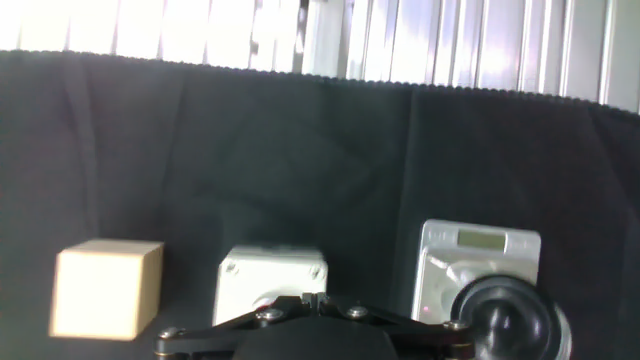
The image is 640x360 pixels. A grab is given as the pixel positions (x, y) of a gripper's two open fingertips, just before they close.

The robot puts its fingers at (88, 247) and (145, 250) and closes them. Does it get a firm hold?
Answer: No

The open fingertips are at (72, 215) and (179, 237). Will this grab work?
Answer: No

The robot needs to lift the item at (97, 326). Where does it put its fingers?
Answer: [[111, 229], [125, 342]]

